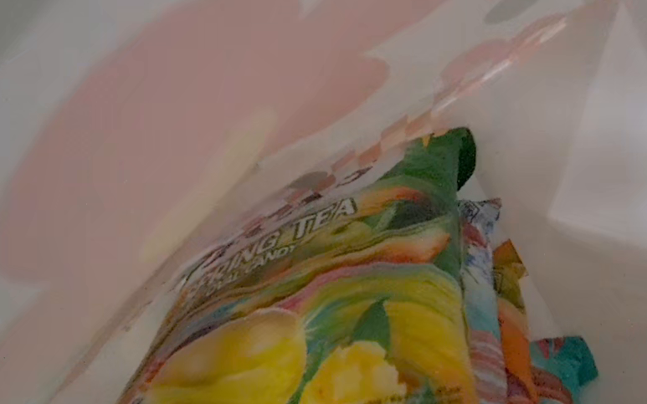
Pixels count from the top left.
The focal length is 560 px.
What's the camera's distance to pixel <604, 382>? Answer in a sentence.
Pixel <604, 382> appears at a camera distance of 8.0 inches.
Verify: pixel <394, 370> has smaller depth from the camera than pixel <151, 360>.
yes
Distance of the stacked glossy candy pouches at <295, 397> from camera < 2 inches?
no
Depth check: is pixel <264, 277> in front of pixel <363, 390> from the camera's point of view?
no
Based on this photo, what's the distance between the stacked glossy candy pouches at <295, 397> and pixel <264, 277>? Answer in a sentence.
The direct distance between the stacked glossy candy pouches at <295, 397> and pixel <264, 277> works out to 1.7 inches.
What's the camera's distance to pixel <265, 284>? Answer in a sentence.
The picture puts pixel <265, 284> at a depth of 6.8 inches.
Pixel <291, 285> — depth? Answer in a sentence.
Pixel <291, 285> is at a depth of 6.5 inches.
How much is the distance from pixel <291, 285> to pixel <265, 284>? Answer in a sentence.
The distance separating pixel <291, 285> and pixel <265, 284> is roughly 0.4 inches.
